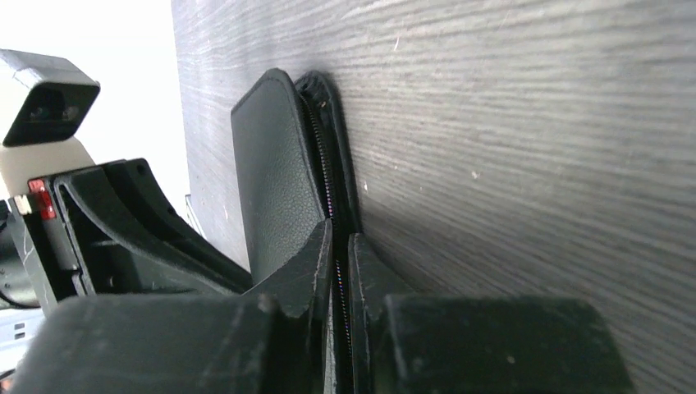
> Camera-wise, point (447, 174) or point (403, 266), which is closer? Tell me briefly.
Point (447, 174) is closer.
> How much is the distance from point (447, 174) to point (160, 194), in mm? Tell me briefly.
It comes to 184 mm.
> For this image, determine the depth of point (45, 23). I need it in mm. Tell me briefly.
Its depth is about 558 mm.
